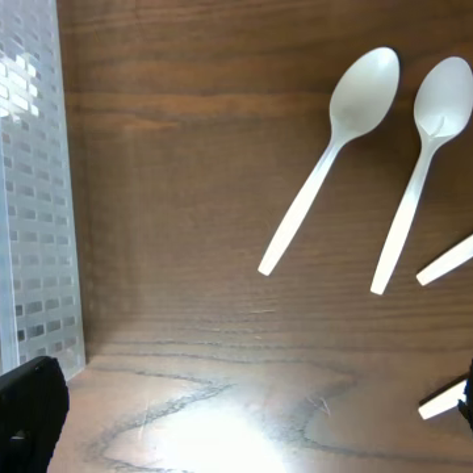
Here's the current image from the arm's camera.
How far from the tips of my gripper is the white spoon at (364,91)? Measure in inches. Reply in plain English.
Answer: My estimate: 9.3 in.
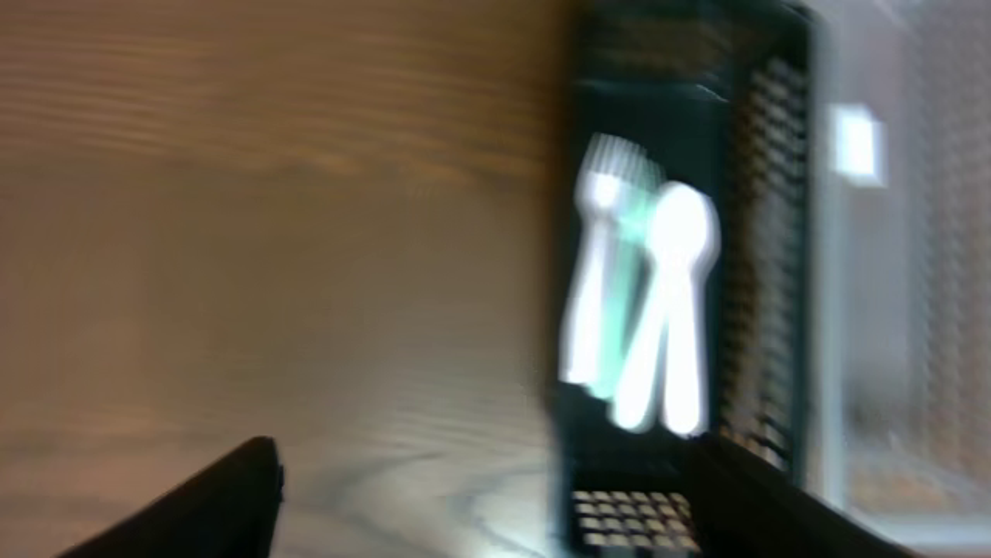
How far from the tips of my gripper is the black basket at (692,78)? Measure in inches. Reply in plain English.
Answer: My estimate: 12.4 in.
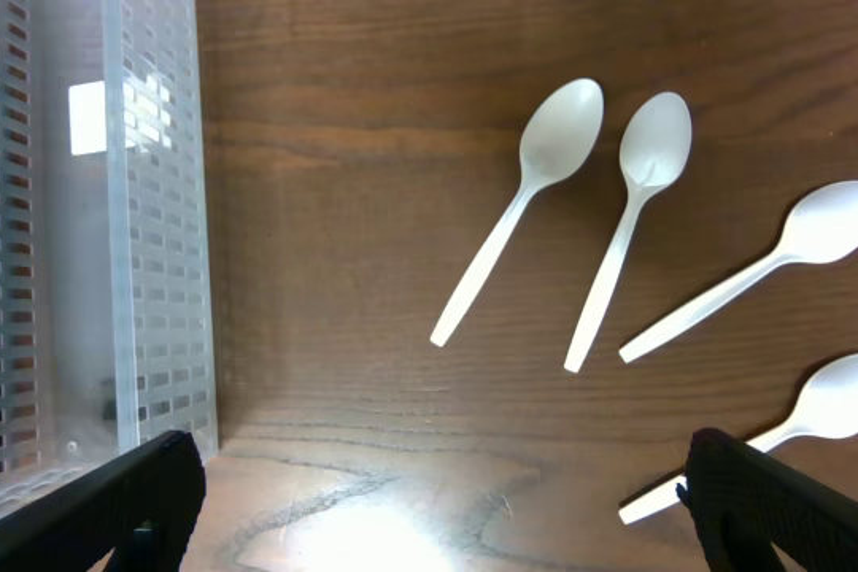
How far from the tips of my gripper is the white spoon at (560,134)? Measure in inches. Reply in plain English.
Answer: My estimate: 9.2 in.
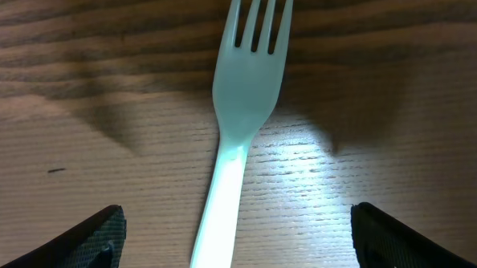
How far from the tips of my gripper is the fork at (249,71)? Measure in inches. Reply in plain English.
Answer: My estimate: 2.2 in.
